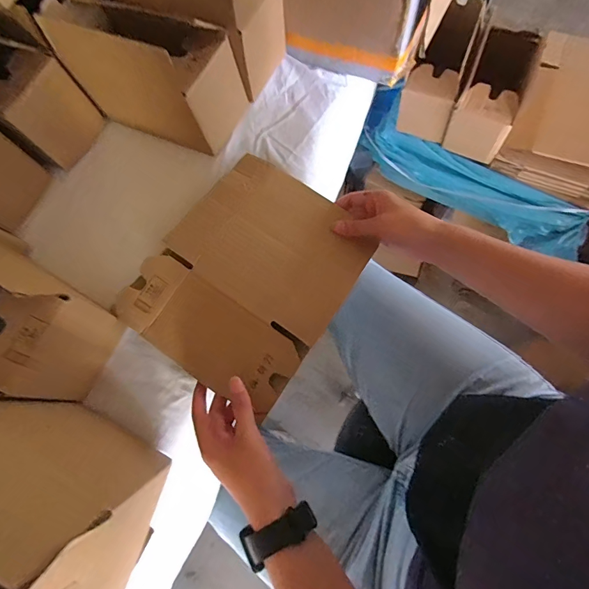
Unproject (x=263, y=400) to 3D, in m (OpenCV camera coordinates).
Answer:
(-0.032, 0.109, 0.399)

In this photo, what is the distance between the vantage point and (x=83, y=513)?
263 mm

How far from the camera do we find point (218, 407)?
0.40 meters

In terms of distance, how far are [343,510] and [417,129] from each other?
0.67m

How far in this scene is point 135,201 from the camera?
0.54 m

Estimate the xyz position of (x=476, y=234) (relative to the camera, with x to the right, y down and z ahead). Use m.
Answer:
(0.190, -0.063, 0.405)

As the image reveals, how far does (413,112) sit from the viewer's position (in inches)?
27.98

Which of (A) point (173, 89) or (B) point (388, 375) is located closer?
(A) point (173, 89)

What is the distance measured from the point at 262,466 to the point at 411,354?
270 millimetres

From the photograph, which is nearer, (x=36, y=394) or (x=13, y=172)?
(x=36, y=394)

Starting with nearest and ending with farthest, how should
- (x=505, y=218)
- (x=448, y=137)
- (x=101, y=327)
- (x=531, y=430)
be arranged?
(x=531, y=430) → (x=101, y=327) → (x=448, y=137) → (x=505, y=218)

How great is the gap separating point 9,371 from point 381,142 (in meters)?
0.78

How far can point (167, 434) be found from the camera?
430 millimetres

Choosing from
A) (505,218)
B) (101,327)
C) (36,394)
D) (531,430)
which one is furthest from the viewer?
(505,218)

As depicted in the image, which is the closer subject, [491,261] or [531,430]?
[531,430]

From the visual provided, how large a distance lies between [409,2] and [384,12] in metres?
0.03

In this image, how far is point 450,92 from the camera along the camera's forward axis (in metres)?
0.65

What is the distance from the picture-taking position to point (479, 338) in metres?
0.54

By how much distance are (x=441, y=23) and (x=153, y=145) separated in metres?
0.55

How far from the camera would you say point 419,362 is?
520 mm

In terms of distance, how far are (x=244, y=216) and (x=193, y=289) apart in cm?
10.7

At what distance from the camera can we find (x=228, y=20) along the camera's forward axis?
393 mm

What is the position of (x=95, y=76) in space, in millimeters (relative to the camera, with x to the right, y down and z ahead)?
(-231, -254, 427)
